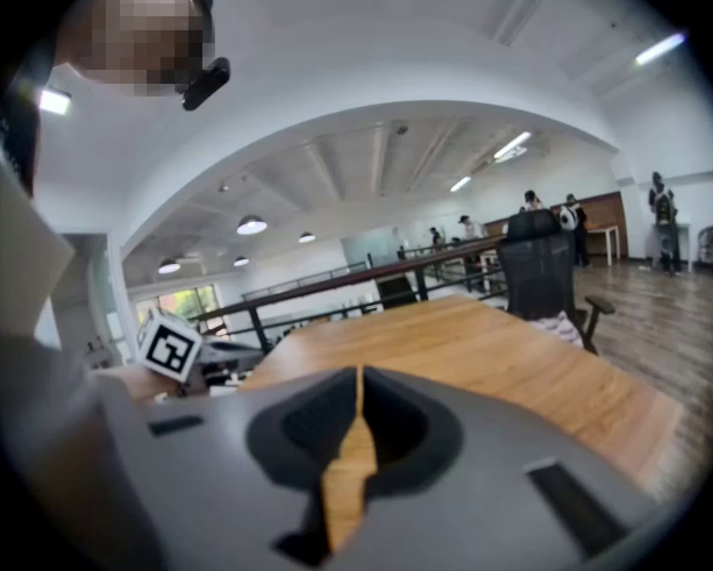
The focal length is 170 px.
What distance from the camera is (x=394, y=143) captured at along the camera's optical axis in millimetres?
3295

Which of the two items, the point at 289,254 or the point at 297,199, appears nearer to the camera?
the point at 297,199

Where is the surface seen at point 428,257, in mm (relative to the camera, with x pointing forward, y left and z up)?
(1098, -477, 184)

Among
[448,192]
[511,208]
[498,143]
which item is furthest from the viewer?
[448,192]

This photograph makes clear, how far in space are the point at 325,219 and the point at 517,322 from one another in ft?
20.884

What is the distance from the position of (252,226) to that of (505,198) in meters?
6.479

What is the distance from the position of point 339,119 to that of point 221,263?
6.341 m

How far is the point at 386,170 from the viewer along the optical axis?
4514 millimetres

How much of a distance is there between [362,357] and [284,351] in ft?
1.237

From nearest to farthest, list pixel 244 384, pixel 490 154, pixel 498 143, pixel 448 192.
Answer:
pixel 244 384 → pixel 498 143 → pixel 490 154 → pixel 448 192

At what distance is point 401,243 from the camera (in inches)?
233.66

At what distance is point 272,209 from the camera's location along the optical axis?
5.134 metres

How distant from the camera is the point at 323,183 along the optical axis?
15.226ft

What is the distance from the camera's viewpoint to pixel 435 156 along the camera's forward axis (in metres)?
3.717

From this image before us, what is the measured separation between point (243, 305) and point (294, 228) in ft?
18.193

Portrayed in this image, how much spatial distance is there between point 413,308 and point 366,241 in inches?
225.53

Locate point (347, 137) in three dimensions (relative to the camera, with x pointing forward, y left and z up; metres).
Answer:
(2.971, 0.212, 3.060)

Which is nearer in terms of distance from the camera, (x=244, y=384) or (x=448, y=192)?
(x=244, y=384)

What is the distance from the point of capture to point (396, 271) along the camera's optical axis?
1128mm

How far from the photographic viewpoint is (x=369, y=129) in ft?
9.114

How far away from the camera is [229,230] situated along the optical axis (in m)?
5.294

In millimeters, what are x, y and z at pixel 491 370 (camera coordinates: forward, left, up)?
(324, -312, -201)
